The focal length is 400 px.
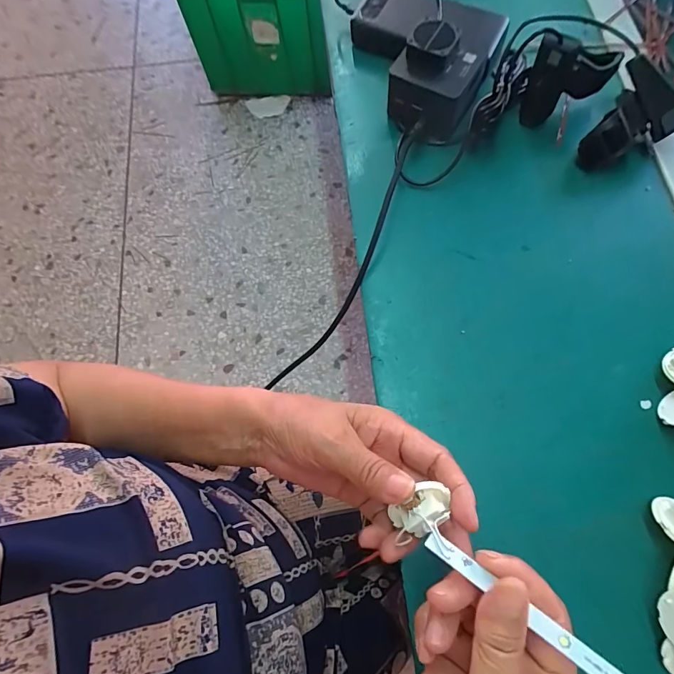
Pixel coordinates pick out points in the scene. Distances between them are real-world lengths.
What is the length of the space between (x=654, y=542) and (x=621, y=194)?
30.8 cm

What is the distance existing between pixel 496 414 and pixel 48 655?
29.5cm

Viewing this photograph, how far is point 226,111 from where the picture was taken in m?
1.580

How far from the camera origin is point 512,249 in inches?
14.16

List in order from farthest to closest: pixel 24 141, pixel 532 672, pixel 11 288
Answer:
pixel 24 141 → pixel 11 288 → pixel 532 672

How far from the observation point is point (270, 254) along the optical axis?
4.269ft

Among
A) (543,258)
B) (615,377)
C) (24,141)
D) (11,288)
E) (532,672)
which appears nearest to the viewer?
(532,672)

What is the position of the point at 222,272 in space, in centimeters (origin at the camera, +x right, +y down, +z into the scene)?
(-34.4, -18.8, 129.6)

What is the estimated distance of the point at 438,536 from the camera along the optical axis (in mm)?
191

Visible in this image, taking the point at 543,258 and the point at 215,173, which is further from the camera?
the point at 215,173

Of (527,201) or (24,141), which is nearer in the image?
(527,201)

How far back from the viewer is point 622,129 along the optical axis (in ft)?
1.173

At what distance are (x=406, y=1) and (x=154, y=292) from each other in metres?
1.041

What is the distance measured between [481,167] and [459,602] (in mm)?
370

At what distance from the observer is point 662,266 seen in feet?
1.107

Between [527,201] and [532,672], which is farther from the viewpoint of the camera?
[527,201]

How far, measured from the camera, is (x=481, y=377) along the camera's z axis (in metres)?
0.315

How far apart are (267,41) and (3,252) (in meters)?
1.070

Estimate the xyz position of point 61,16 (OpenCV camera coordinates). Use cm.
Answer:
(-110.3, -128.2, 188.4)

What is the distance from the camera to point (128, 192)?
4.682ft

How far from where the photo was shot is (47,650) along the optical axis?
0.170m

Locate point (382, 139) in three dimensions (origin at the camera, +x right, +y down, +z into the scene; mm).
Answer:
(49, -194, 421)

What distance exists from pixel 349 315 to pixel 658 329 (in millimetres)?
927
